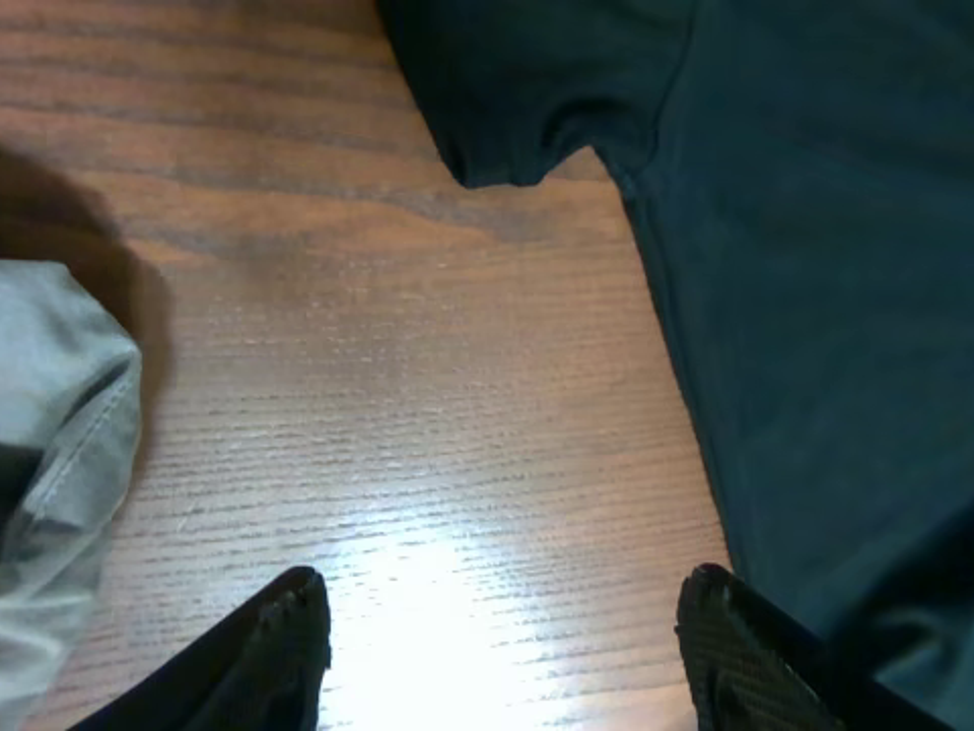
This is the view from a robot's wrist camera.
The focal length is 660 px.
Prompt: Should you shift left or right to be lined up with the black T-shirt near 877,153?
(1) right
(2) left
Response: 1

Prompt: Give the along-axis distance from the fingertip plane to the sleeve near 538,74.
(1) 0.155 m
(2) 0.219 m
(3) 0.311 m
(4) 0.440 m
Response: 1

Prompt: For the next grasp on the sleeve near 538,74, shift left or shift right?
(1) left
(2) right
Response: 2

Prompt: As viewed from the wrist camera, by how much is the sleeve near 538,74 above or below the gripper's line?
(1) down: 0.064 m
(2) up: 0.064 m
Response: 2

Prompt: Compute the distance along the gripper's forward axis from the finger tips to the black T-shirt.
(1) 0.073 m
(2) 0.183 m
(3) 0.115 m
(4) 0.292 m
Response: 2

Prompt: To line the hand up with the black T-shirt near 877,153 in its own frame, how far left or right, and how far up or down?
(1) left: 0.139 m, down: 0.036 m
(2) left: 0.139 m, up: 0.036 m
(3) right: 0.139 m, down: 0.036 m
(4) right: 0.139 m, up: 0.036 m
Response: 4

